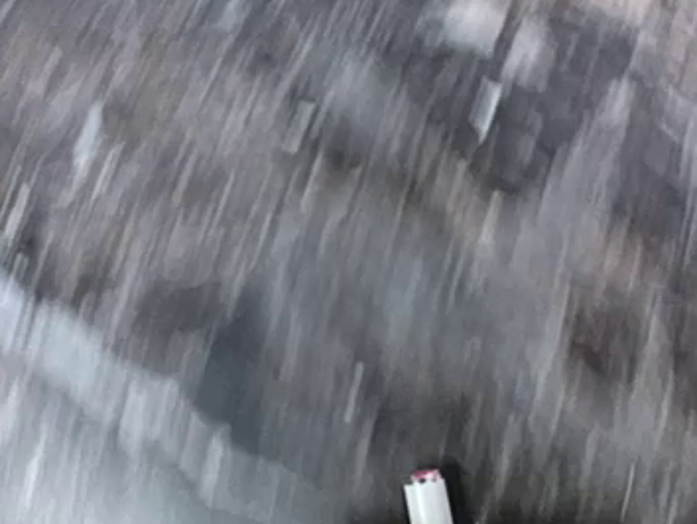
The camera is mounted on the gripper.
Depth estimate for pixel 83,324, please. I'd estimate 12.1 centimeters.
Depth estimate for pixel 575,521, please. I'd estimate 9.8 centimeters.
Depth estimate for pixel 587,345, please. I'd estimate 10.6 centimeters.
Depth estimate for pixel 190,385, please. I'd estimate 11.4 centimeters.
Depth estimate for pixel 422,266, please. I'd estimate 11.4 centimeters.
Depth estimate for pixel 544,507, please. I'd estimate 9.9 centimeters.
